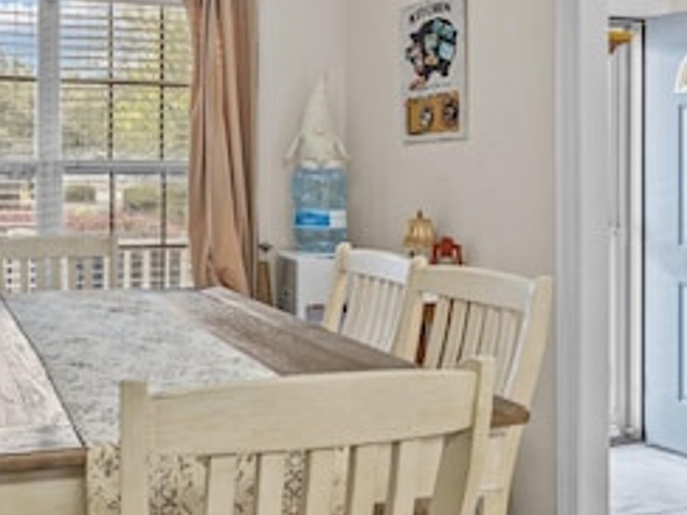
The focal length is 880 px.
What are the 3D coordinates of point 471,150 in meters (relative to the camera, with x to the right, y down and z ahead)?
(0.45, -0.41, 3.42)

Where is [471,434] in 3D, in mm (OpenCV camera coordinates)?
(154, 223, 1221)

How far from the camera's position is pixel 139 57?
378cm

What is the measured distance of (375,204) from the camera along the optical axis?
398cm

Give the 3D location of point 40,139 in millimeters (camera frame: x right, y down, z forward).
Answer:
(-1301, -506, 3621)

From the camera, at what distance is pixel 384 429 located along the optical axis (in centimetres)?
115

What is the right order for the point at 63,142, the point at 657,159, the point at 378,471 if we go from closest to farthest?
the point at 378,471
the point at 63,142
the point at 657,159

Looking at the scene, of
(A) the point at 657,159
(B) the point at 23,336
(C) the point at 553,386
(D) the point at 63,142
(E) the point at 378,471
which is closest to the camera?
(E) the point at 378,471

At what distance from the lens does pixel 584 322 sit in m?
2.98

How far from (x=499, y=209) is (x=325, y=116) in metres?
1.01

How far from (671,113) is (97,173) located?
2558 mm

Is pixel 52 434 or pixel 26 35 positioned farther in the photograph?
pixel 26 35

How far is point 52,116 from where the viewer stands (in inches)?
143

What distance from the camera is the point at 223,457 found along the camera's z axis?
3.52 ft

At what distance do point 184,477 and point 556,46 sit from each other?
2114 millimetres

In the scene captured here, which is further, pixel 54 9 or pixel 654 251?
pixel 654 251

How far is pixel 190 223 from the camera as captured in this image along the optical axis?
3.81 meters

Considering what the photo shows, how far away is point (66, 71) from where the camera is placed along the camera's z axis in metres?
3.64

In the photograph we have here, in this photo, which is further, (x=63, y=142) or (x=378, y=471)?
(x=63, y=142)

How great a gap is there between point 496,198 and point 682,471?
1634mm

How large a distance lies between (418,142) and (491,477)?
6.91 ft

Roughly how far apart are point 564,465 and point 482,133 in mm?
1155

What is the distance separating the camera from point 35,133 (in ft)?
11.8
